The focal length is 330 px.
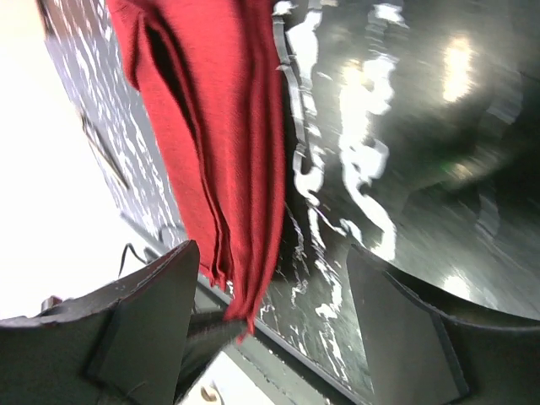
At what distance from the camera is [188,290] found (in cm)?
13.2

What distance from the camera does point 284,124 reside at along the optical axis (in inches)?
7.43

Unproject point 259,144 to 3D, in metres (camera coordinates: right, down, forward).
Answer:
(-0.008, -0.035, 0.190)

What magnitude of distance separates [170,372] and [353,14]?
148mm

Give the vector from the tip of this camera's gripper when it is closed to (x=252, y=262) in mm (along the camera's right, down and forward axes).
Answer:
(-13, 21, 84)

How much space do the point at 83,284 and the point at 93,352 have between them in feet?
2.93

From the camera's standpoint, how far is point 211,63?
19.2 centimetres

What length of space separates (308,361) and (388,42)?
0.921 ft

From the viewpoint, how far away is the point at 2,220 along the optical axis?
2.234 feet

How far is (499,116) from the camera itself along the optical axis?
106 millimetres

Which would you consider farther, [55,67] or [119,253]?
[119,253]

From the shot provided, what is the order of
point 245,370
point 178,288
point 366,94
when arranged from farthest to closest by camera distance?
point 245,370
point 366,94
point 178,288

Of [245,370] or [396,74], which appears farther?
[245,370]

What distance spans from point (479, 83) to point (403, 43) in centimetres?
3.0

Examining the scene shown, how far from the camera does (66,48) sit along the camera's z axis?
0.51 metres

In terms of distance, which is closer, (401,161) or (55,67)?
(401,161)

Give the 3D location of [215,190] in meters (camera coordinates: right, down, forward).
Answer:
(-0.046, -0.012, 0.262)

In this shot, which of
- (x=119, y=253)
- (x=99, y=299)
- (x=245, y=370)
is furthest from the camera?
(x=119, y=253)

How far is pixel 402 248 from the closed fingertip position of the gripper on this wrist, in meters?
0.07

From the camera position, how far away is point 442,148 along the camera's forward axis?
124mm

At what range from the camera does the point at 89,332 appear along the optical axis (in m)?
0.06

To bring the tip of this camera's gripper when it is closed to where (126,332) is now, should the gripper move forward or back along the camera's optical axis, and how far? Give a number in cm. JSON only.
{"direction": "back", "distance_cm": 7.1}

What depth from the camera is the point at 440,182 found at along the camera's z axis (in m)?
0.13

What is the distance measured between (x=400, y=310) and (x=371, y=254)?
4.0 cm

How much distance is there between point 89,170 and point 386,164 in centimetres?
78.2

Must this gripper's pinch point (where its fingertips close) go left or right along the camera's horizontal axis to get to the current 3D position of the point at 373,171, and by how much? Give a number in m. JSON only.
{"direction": "right", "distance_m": 0.048}

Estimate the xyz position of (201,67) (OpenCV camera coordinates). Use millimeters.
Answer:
(-44, -85, 202)
